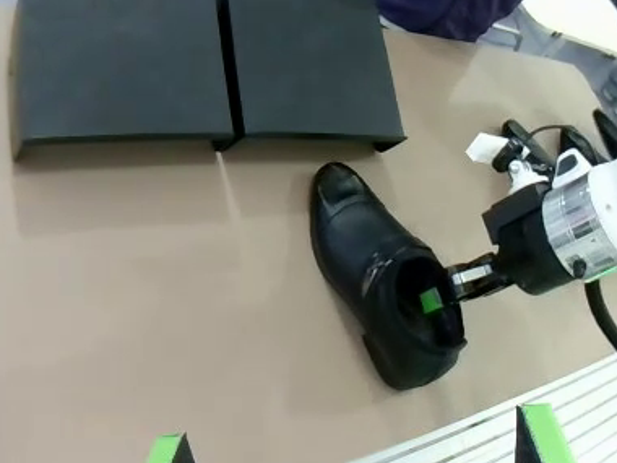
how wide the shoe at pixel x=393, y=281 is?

10.2 centimeters

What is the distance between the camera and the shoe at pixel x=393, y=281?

56.7 centimeters

